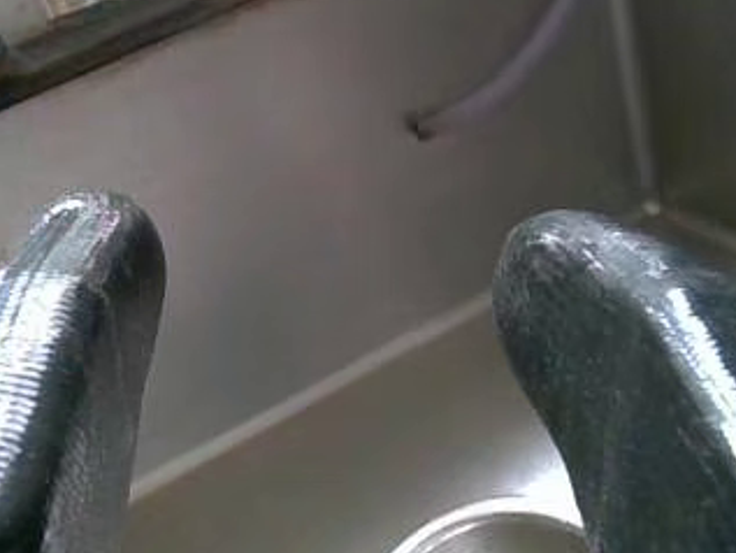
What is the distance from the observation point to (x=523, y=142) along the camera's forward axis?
533 millimetres

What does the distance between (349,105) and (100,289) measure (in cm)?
40.9

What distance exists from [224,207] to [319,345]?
0.10 m

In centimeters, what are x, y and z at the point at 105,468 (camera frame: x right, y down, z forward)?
(-2.1, 1.5, 7.5)

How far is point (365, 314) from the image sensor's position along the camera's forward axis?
0.53m

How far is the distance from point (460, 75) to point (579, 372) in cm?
42.8

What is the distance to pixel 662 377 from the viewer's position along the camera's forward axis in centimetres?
7.1

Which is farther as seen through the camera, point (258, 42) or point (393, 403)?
point (393, 403)

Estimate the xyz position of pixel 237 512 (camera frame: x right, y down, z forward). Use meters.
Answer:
(-0.067, 0.120, 0.482)

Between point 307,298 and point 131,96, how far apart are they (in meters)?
0.15

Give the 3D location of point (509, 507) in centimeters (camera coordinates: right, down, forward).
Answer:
(5.6, 9.2, 38.7)

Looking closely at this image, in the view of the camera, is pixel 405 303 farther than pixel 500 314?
Yes

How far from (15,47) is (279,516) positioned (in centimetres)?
26.3

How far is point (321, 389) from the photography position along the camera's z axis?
53.3 cm

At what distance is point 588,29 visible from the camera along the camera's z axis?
0.52 meters

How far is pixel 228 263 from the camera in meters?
0.47

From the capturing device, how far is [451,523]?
1.280ft

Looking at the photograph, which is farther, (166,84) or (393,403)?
(393,403)

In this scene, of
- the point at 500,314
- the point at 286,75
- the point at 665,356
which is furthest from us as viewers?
the point at 286,75

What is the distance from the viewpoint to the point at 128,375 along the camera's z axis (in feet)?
0.28

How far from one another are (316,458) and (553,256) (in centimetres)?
42.2

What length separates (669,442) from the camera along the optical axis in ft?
0.23

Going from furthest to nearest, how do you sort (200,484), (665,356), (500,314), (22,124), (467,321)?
(467,321)
(200,484)
(22,124)
(500,314)
(665,356)
